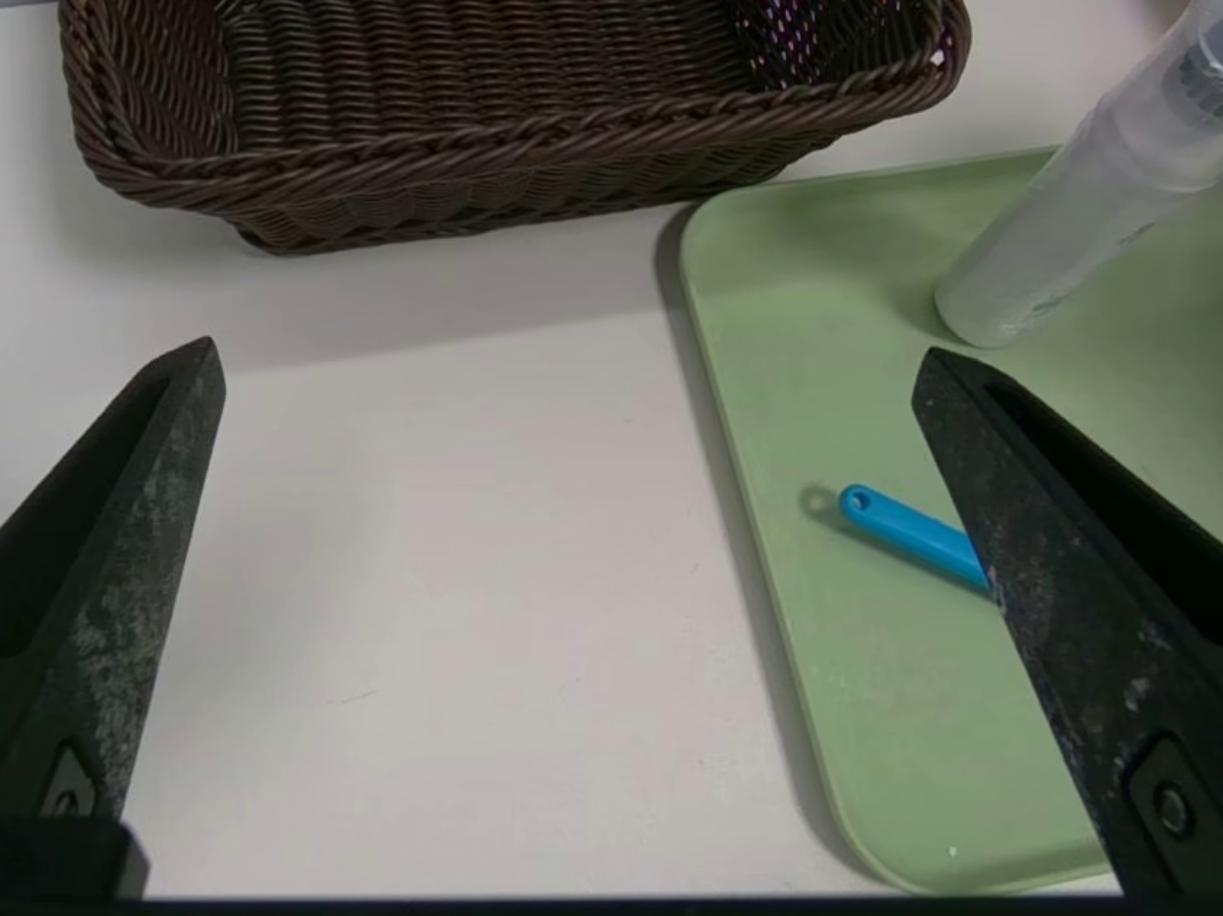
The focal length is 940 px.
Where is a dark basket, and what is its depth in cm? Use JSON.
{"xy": [497, 148], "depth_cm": 29.0}
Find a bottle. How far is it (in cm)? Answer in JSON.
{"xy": [1131, 164], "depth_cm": 26.8}
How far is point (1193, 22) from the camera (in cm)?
24.4
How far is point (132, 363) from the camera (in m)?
0.370
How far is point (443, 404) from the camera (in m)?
0.365
